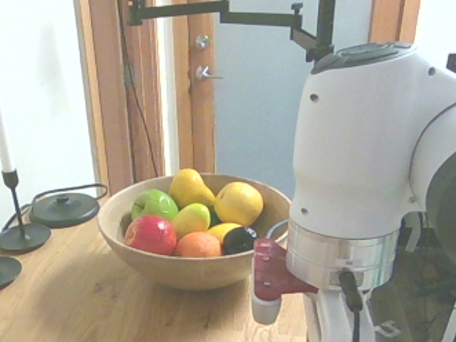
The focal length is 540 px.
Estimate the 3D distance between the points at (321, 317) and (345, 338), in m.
0.031
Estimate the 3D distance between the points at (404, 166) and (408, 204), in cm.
4.0
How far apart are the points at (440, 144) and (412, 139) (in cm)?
2.7
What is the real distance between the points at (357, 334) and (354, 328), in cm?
0.4
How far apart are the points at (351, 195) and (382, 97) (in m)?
0.070
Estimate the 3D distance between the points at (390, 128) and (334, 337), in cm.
15.0
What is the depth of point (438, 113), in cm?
38.5
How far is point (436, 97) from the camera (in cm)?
37.9
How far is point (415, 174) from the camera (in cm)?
39.1
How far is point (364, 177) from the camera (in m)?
0.383
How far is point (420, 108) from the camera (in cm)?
37.9
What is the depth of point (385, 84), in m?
0.360
